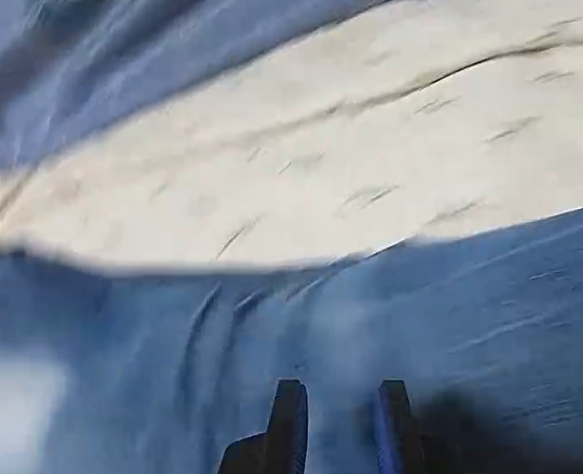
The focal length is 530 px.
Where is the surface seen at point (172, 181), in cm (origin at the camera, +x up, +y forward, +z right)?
(3.7, 34.5, -7.9)

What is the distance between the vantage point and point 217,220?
0.942 ft

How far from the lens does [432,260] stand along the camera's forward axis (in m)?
0.184

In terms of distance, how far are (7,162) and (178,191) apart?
31.4 cm

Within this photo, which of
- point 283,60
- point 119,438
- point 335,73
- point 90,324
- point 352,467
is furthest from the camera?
point 283,60

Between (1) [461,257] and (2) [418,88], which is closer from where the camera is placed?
(1) [461,257]

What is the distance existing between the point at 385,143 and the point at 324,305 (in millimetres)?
104

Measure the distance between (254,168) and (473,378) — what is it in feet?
0.622

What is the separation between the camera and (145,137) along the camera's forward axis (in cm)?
40.9

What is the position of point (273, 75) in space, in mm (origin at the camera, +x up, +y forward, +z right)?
(114, 364, -14)

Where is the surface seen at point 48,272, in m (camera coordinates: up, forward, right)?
(-0.021, 0.313, -0.155)

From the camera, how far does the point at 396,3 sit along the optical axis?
0.348 metres

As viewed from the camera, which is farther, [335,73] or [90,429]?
[335,73]

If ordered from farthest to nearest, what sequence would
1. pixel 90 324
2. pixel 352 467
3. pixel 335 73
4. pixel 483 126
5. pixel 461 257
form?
pixel 335 73, pixel 90 324, pixel 483 126, pixel 461 257, pixel 352 467

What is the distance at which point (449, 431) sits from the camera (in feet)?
0.471

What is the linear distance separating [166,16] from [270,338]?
0.331 meters

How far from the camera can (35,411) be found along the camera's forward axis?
0.245 metres

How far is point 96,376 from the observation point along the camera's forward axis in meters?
0.227

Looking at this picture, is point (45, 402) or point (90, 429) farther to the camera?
point (45, 402)

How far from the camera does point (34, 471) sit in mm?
218

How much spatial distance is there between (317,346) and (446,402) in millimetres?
53

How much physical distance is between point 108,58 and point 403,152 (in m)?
0.322

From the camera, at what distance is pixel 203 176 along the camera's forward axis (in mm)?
329
